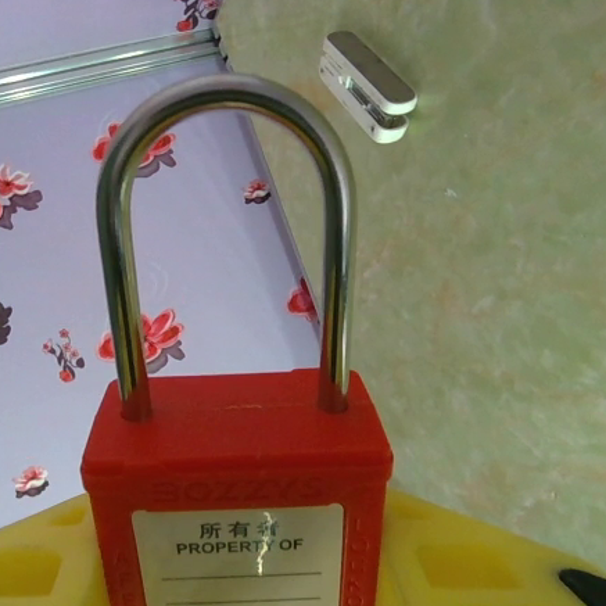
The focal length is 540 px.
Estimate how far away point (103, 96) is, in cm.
76.7
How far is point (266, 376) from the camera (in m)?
0.085
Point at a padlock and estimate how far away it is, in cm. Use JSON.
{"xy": [236, 487], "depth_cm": 6.8}
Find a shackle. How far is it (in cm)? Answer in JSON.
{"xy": [228, 89], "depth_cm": 6.5}
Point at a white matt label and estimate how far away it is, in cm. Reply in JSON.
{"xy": [255, 573], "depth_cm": 7.4}
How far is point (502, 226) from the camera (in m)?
0.370
